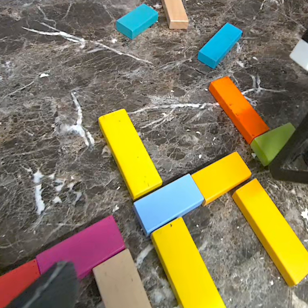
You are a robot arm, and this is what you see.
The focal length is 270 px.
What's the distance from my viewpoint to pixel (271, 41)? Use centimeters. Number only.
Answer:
40.8
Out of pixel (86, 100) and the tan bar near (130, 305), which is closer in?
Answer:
tan bar near (130, 305)
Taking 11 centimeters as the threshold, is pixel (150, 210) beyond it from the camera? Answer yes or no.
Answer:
Yes
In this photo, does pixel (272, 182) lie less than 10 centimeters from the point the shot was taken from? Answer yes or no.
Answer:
No
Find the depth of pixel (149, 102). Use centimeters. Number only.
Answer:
33.0
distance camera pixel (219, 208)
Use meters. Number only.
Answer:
0.275
